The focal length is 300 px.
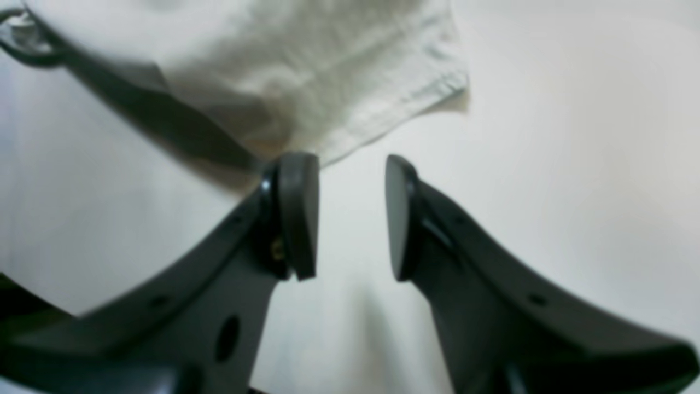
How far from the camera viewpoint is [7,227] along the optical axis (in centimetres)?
17.1

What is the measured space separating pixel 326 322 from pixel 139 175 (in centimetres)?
13.8

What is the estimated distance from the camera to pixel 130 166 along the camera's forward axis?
173mm

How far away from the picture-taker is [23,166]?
0.171 m

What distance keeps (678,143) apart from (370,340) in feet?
0.716

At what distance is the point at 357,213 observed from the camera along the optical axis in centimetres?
17.3

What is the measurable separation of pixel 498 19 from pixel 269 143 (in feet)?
0.488

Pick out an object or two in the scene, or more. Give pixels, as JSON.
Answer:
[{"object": "t-shirt", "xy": [306, 65]}]

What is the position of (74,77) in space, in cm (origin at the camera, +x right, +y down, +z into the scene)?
(-16.1, -7.0, 17.2)

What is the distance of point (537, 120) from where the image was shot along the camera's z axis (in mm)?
175

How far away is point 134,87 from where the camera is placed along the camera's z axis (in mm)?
174

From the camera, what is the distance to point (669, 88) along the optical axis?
175 mm

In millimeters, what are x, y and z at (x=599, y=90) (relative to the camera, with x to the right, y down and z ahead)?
(146, -63, 174)

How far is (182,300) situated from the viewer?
0.180 ft

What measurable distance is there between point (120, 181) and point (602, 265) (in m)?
0.287
